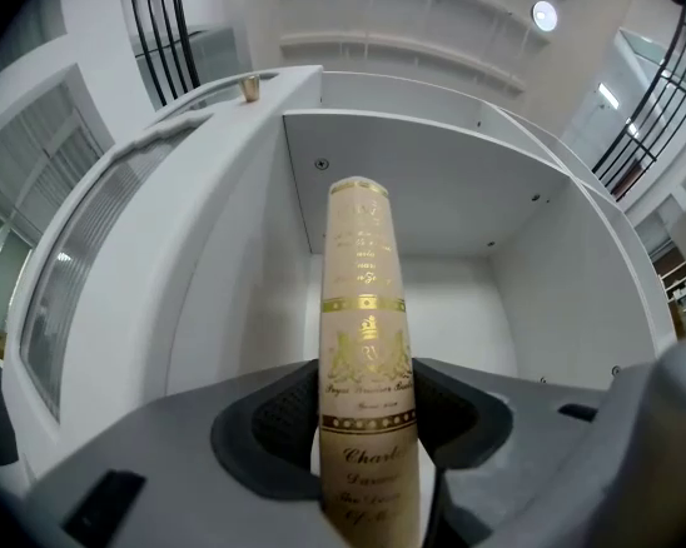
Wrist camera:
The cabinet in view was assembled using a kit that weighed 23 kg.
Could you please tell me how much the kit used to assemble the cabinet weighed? The kit used to assemble the cabinet weighed 23 kg.
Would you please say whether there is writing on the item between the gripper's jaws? Yes, there is.
Along the viewing direction, how far away is the book at column 363, row 329? ~3.1 in
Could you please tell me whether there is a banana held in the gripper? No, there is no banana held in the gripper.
Pixel column 480, row 120 vs pixel column 471, row 203, which is nearer the lens? Pixel column 471, row 203
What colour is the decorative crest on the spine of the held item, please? Shiny gold.
